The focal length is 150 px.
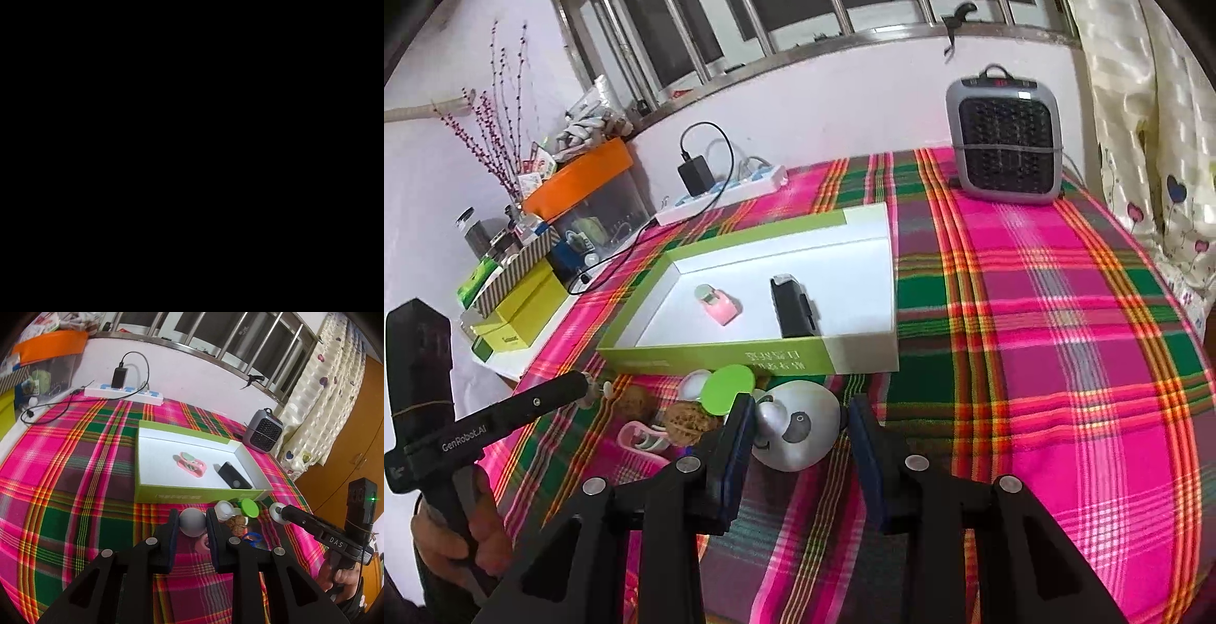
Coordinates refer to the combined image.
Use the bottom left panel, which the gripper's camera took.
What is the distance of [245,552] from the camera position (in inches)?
2.63

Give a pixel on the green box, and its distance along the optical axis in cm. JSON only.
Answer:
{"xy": [192, 496], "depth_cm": 18.7}

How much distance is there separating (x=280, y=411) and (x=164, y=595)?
33.86 inches

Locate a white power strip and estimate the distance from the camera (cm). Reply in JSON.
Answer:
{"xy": [124, 393], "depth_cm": 34.9}

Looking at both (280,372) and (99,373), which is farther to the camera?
(280,372)

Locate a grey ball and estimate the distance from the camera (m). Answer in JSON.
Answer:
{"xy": [192, 525], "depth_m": 0.116}

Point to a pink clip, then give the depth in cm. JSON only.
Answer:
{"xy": [192, 464], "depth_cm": 23.1}

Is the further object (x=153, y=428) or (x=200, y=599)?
(x=153, y=428)

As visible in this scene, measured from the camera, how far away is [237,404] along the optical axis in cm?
58.6

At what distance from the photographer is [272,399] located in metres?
0.589

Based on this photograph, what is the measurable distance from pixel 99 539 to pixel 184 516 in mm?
93

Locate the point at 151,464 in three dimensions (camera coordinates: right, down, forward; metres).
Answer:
(-0.063, -0.016, 0.223)

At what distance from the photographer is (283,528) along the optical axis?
239mm

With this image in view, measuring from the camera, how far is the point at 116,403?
1.093 feet

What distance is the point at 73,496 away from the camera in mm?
133

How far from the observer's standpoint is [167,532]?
0.088 m

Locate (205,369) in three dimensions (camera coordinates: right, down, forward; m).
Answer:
(0.052, -0.399, 0.452)

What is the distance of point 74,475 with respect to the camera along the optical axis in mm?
151

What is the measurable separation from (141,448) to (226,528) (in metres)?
0.202

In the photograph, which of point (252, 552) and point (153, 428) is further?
point (153, 428)

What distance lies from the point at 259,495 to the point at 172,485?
0.158 m
